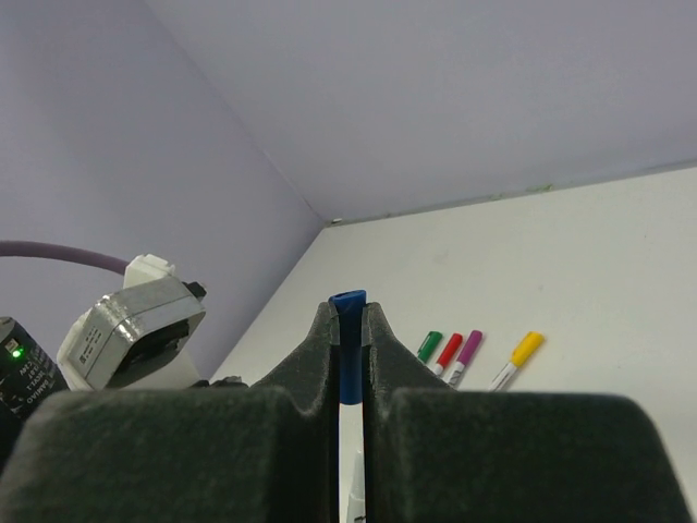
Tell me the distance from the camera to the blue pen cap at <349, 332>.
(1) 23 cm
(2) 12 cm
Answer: 2
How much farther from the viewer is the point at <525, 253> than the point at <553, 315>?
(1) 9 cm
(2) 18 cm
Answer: 1
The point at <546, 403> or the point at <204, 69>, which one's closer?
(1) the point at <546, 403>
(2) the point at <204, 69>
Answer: 1
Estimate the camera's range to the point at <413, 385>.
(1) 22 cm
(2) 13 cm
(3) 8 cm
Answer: 3
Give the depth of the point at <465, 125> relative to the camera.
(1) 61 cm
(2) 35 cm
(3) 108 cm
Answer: 1
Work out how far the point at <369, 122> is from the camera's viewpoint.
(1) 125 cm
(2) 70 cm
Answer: 2
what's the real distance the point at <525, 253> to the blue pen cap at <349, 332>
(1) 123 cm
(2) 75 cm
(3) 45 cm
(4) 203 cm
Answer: 3
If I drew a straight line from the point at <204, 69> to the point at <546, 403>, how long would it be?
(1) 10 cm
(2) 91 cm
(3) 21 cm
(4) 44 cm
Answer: 2
